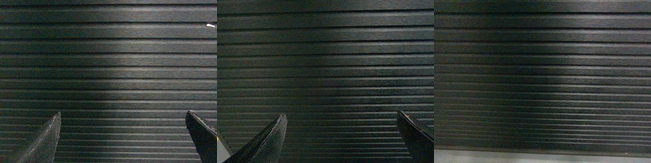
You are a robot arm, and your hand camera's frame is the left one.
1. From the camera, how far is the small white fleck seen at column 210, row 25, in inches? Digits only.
8.8
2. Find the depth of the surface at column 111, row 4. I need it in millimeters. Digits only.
215
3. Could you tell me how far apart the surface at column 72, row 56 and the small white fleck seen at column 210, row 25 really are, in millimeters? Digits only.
215
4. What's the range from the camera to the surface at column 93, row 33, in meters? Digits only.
0.231
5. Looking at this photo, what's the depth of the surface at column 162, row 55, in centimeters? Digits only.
24.9
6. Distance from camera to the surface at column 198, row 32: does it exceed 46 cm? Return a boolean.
False
